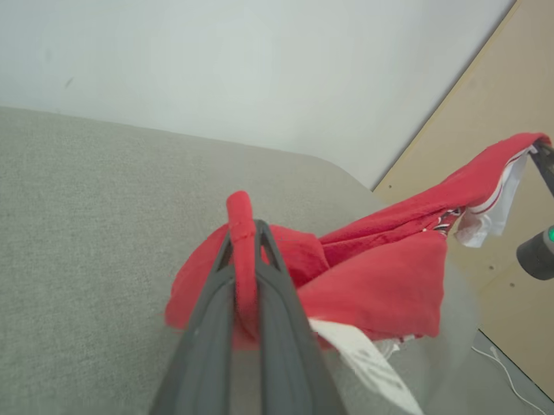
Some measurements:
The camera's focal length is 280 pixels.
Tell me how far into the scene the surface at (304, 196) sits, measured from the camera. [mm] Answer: 501
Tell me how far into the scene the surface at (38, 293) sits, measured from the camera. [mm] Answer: 160
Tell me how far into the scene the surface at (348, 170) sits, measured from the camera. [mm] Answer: 1094
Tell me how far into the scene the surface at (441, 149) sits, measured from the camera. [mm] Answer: 1120
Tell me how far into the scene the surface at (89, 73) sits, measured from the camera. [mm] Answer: 441
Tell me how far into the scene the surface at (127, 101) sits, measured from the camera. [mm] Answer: 505
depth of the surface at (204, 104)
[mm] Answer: 605
